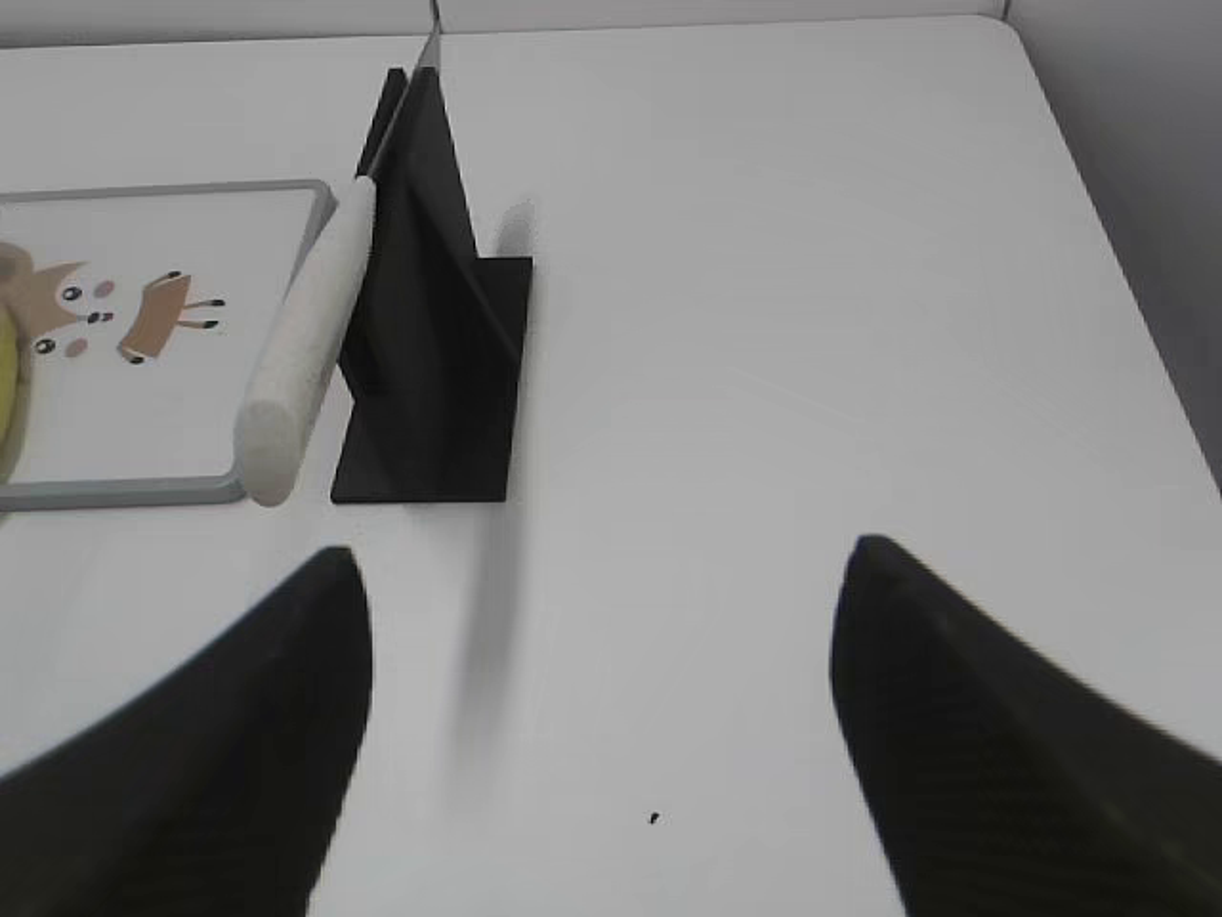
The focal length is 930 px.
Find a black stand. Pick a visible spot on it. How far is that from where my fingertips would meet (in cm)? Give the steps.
Where the fingertips would meet: pixel (605, 620), depth ~ 12.1 cm
Black stand: pixel (430, 362), depth ~ 40.0 cm
Forward = object depth - fingertip depth = 40.0 - 12.1 = 27.9 cm
Right of the fingertips ~ -7.8 cm
Down from the fingertips ~ -5.2 cm
Straight-line distance = sqrt(forward**2 + right**2 + down**2) = sqrt(27.9**2 + (-7.8)**2 + (-5.2)**2) = 29.4 cm
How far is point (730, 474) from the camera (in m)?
0.414
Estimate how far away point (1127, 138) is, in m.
0.601
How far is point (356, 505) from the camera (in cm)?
41.6
